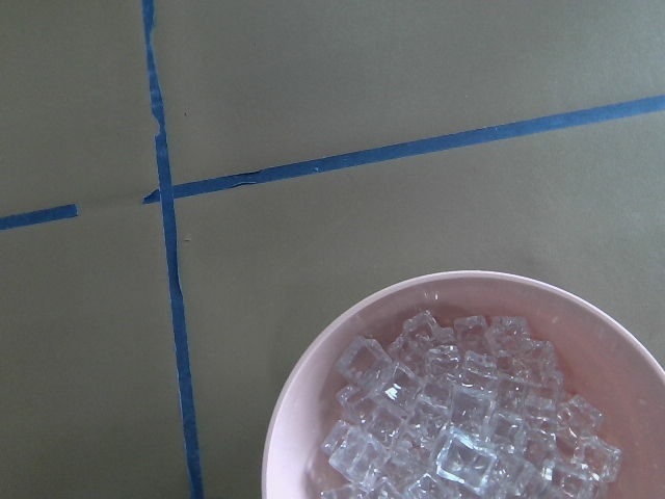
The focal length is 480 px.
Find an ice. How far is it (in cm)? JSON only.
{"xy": [594, 454], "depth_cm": 26.7}
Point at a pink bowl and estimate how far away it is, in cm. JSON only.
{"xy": [608, 368], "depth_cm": 24.9}
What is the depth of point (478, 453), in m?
0.272
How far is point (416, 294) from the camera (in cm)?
25.3
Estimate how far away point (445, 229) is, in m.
0.334
